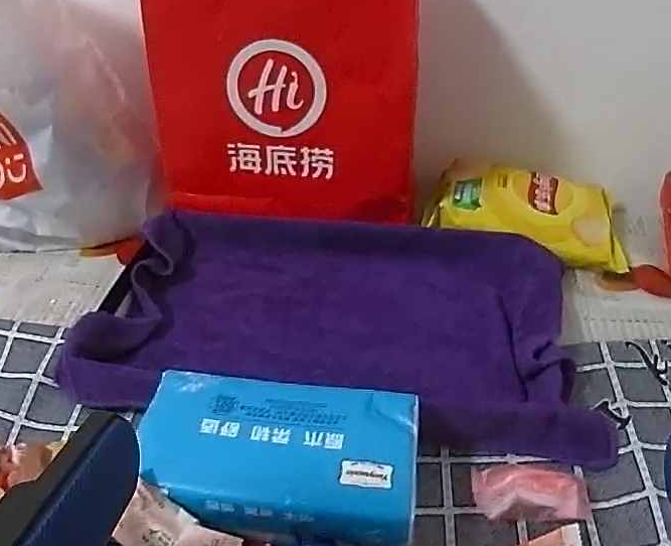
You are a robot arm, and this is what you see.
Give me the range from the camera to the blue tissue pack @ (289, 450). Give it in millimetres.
I'd say 314 millimetres.
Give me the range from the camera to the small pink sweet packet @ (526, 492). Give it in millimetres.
I'd say 318 millimetres.
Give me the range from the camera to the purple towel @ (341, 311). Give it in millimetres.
I'd say 490 millimetres.
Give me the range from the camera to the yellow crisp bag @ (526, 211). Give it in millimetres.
I'd say 537 millimetres.
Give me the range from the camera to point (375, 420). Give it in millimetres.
I'd say 329 millimetres.
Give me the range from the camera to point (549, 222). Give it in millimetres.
I'd say 531 millimetres.
